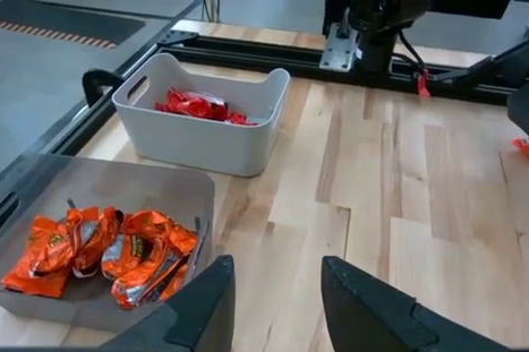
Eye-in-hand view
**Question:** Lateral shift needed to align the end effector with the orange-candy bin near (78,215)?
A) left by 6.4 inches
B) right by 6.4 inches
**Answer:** A

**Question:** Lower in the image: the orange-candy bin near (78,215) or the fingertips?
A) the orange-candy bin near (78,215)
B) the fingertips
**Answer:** B

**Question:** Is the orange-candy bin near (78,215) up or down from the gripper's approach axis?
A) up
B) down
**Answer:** B

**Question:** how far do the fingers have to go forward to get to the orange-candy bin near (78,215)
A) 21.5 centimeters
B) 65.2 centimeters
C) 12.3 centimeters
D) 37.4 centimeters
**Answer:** A

